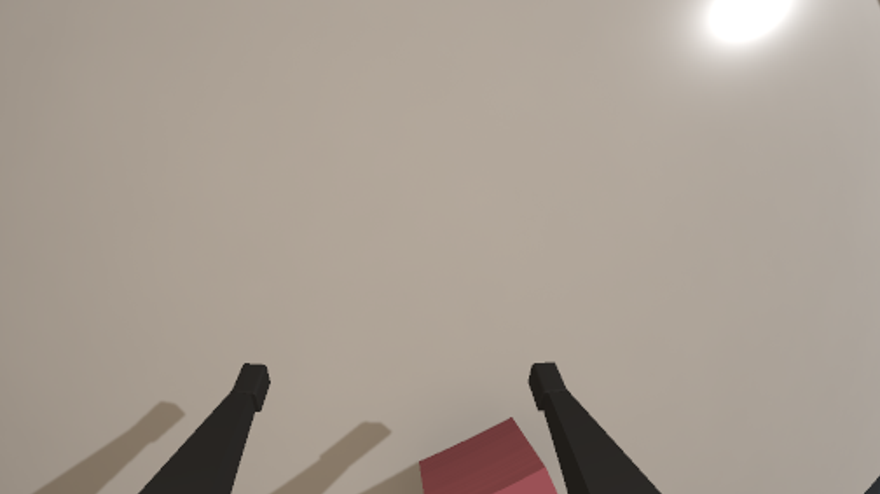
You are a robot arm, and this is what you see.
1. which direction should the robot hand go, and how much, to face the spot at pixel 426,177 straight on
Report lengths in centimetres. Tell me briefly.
Roughly 1.1 cm to the right and 5.0 cm up.
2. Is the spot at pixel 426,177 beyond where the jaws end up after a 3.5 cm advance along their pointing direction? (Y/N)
Y
